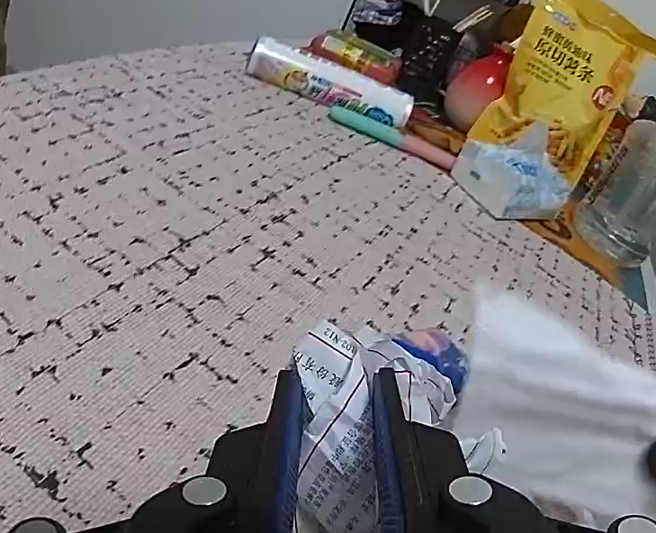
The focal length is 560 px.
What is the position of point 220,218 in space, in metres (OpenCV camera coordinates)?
(-0.075, -0.033, 0.382)

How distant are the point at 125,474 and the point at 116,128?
0.301 meters

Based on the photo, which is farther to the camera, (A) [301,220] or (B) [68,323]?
(A) [301,220]

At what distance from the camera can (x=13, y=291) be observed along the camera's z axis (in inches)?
10.13

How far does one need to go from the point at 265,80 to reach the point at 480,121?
319 millimetres

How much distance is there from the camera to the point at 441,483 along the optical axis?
0.268 ft

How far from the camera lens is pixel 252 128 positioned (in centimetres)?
51.6

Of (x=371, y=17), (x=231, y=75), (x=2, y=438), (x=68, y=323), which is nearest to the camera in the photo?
(x=2, y=438)

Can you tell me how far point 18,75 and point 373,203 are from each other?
0.348 m

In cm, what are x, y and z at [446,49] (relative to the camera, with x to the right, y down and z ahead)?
(19.7, -35.7, 85.3)

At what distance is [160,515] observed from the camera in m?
0.069

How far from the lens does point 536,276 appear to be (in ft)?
1.699

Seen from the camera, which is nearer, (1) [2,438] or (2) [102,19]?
(1) [2,438]

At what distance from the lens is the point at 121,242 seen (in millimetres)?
322

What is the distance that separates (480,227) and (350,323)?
256 millimetres

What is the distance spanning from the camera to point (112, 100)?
0.452m

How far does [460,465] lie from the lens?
88mm

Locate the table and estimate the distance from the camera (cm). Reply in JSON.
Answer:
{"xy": [17, 248], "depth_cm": 28.0}
